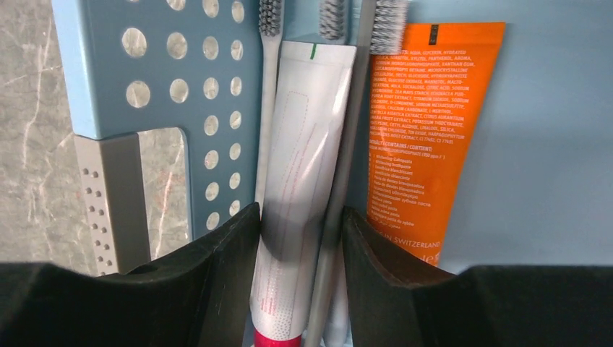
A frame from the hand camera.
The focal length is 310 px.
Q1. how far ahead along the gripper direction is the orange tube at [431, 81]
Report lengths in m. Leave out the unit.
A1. 0.017

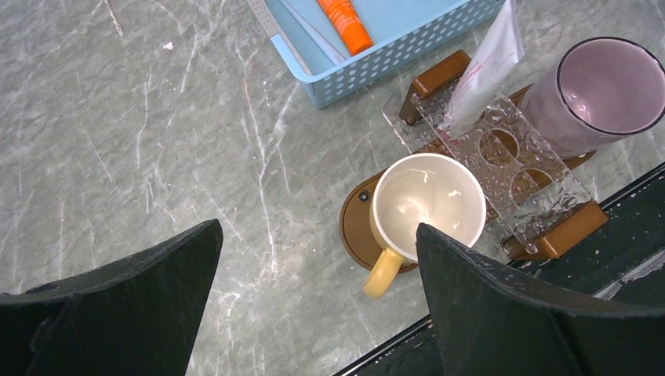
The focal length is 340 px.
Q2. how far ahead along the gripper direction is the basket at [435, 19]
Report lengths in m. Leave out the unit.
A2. 0.259

